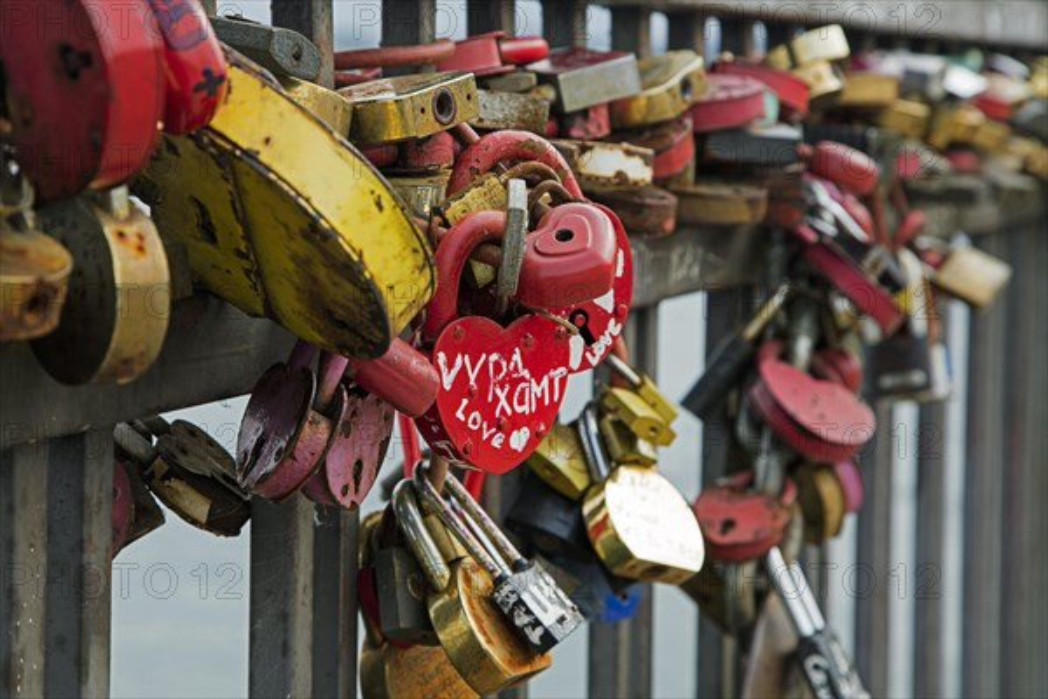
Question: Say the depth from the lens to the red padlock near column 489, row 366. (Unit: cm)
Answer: 100.0 cm

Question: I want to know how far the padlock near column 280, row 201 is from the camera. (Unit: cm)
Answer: 87.7 cm

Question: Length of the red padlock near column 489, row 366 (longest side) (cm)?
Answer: 8.1 cm

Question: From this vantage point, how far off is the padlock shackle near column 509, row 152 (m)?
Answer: 1.033 m

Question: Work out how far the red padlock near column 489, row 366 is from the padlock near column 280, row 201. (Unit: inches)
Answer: 5.6 in

